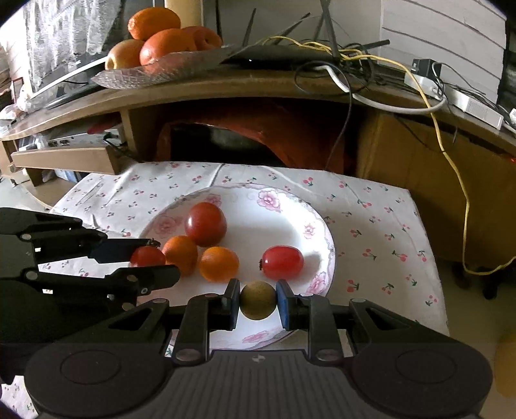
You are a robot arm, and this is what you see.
Question: If a plate must go to the left of both the oval red tomato near 283,262 and the small red tomato near 147,257 in the image, which one must it go beside, the small red tomato near 147,257 or the oval red tomato near 283,262? Answer in JSON.
Answer: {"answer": "the small red tomato"}

Question: Viewed from the camera, which direction does the large red tomato near 205,224 move if it trades places with the oval red tomato near 283,262: left or right? Answer in JSON.
Answer: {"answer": "right"}

Question: If you ran a tape measure from the lens to each object, which of the small brown-green round fruit near 258,300 or the large red tomato near 205,224 would give the larger reading? Answer in JSON.
Answer: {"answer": "the large red tomato"}

Question: Someone directly in front of the camera, looking back at it, wants to face the small red tomato near 147,257. Should they turn left or right? Answer in JSON.
Answer: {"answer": "right"}

